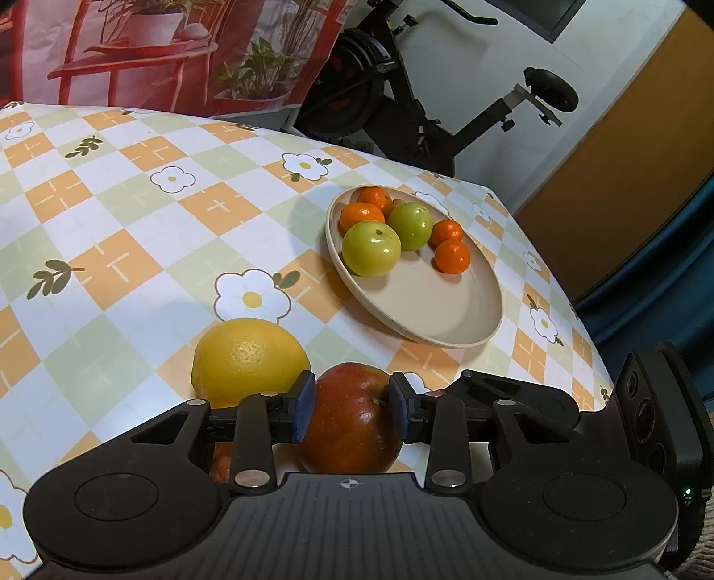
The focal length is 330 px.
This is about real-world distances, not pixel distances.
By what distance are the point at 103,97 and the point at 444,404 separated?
845mm

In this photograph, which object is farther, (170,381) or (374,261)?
(374,261)

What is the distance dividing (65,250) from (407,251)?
0.307 meters

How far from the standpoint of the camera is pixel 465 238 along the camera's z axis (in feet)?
1.193

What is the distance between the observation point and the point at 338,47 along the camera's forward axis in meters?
1.012

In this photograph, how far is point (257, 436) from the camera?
7.9 cm

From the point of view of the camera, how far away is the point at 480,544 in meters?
0.041

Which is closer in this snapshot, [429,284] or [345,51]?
[429,284]

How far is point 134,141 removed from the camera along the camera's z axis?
0.869 feet

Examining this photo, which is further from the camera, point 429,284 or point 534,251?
point 534,251

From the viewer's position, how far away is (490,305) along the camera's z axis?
12.49 inches

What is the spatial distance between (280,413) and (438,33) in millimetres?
1541

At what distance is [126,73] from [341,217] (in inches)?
26.83

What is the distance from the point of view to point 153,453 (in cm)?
6.2

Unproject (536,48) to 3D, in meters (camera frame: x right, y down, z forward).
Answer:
(0.734, -0.997, 0.869)

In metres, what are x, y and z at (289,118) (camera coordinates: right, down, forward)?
(-0.238, -0.728, 1.174)

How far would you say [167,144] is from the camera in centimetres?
28.3

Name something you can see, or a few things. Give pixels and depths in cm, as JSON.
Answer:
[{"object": "red apple", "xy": [353, 420], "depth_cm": 13.1}, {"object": "exercise bike", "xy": [402, 89], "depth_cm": 102.9}, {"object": "yellow citrus", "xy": [250, 357], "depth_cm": 14.8}, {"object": "beige plate", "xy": [446, 308], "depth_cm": 30.7}]
